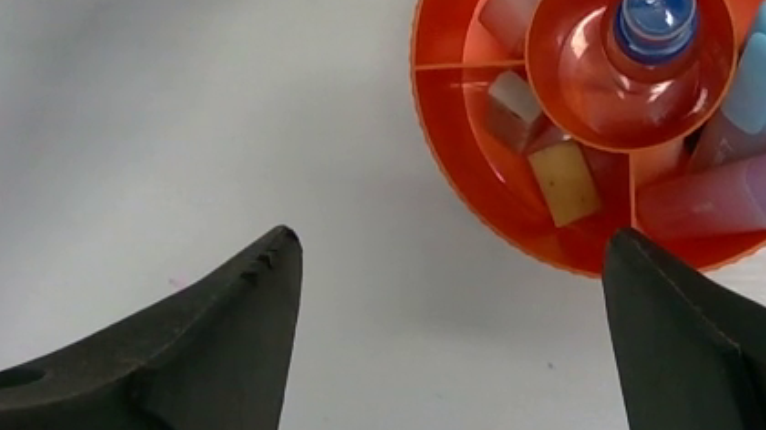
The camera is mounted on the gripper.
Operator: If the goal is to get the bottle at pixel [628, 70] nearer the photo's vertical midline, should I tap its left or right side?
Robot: Right.
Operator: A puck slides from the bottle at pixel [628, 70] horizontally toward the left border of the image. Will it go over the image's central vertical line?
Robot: Yes.
